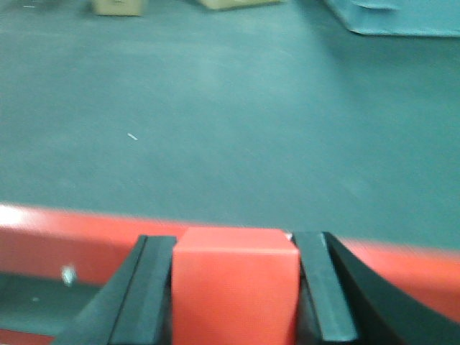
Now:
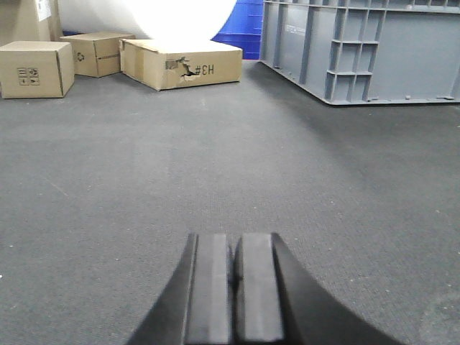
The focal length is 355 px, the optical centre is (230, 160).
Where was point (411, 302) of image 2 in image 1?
[371, 192]
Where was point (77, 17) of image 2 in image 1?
out of view
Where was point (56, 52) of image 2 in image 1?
out of view
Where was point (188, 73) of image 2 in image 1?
out of view
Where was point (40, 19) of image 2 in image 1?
out of view
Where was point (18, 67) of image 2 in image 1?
out of view
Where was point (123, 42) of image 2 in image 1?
out of view
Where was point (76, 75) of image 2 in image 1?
out of view
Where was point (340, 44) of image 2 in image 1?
out of view
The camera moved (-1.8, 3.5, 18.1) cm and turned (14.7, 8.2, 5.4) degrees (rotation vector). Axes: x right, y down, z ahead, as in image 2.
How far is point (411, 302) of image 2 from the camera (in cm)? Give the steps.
Same point in image 1: (371, 192)
Lens distortion: small
With the camera's turn undone = (371, 192) rotated by (-14.7, -8.2, -5.4) degrees = (327, 273)
Shift in x = 327 - 411 = -84 px
Pixels from centre = 327 - 230 = 97 px
Depth = (focal length × move right - pixels from centre × move ahead) / shift = (355 × (-1.8) - 97 × 18.1) / (-84) = (-639 - 1755.7) / (-84) = -2394.7 / (-84) = 28.5 cm
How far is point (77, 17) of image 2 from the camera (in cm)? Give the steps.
Same point in image 1: out of view, so can't triangulate
Depth by eye ≈ 107.7 cm
